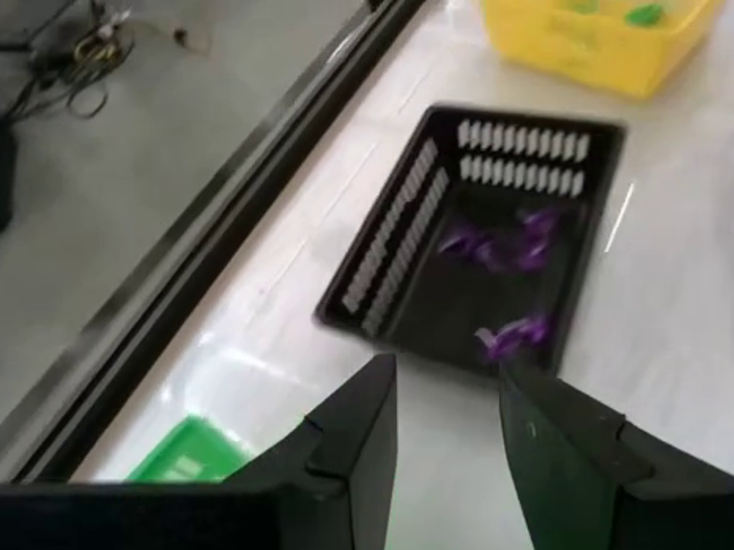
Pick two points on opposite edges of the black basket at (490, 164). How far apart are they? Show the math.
Real span ~ 14.2 cm
Opposite edges: (432, 358), (503, 113)
Span in pixels = sqrt((503 - 432)**2 + (358 - 113)**2) = 255 px
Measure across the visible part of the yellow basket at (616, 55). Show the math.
Real span ~ 13.3 cm
Opposite edges: (495, 48), (692, 48)
Span in pixels = 692 - 495 = 197 px
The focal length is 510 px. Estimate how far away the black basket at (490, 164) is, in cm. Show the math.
Depth = focal length * real span / span in pixels = 510 * 14.2 / 255 = 28.4 cm
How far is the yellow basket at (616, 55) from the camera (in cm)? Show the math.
Depth = focal length * real span / span in pixels = 510 * 13.3 / 197 = 34.4 cm
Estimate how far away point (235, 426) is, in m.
0.277
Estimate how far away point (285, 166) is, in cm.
37.3
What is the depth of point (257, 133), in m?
1.851
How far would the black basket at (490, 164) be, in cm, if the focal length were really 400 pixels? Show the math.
Depth = focal length * real span / span in pixels = 400 * 14.2 / 255 = 22.3 cm
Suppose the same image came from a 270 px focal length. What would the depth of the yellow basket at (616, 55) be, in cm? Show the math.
Depth = focal length * real span / span in pixels = 270 * 13.3 / 197 = 18.2 cm
